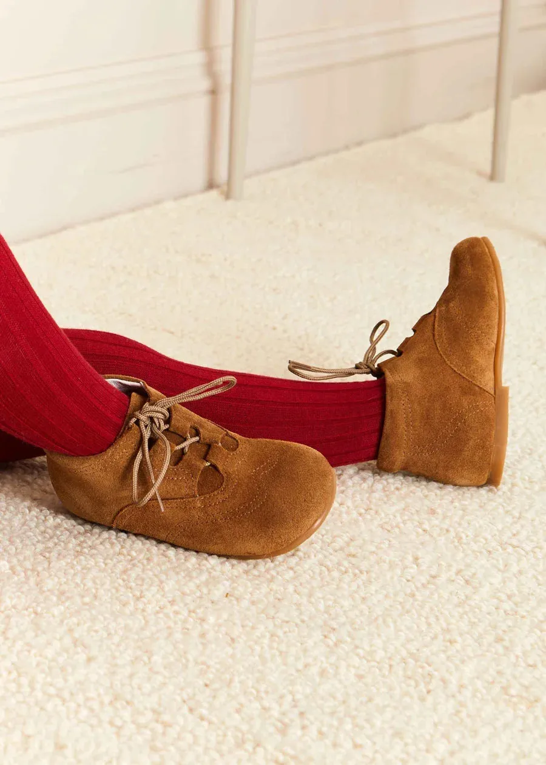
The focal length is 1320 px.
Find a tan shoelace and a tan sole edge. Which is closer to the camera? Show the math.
Tan shoelace: at (160, 424), depth ≈ 69.6 cm
Tan sole edge: at (498, 381), depth ≈ 76.8 cm
Depths: 69.6 < 76.8
Closer to the camera: tan shoelace
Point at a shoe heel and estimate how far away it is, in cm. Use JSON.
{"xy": [499, 437], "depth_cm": 76.5}
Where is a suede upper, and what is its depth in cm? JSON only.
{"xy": [201, 486], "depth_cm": 71.0}
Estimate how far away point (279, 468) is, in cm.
70.6
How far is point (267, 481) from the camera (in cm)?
70.3
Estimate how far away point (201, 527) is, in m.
0.707
